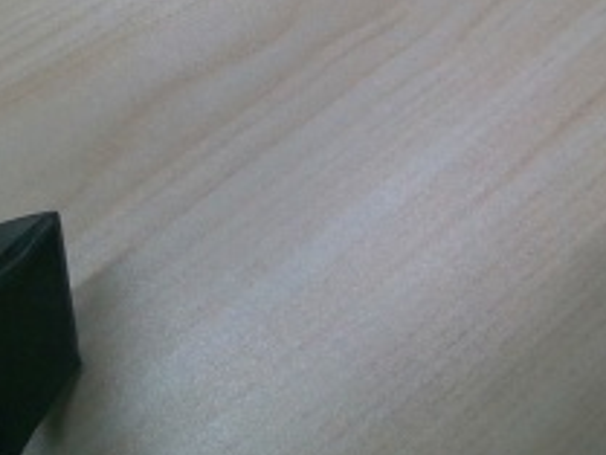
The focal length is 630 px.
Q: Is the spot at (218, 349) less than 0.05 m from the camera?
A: nope
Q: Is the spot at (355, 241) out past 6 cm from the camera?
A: yep
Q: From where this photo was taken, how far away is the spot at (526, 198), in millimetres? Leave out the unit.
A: 110
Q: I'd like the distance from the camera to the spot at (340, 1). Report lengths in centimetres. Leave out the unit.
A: 12.8
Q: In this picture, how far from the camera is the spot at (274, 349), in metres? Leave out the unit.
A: 0.100
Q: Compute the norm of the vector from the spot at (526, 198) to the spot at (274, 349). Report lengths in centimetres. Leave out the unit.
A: 5.1
